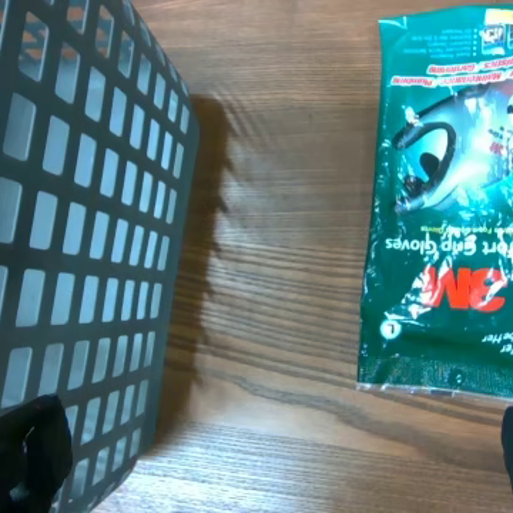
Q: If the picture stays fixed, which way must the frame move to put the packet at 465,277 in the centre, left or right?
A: Right
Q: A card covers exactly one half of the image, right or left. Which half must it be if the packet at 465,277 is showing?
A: Left
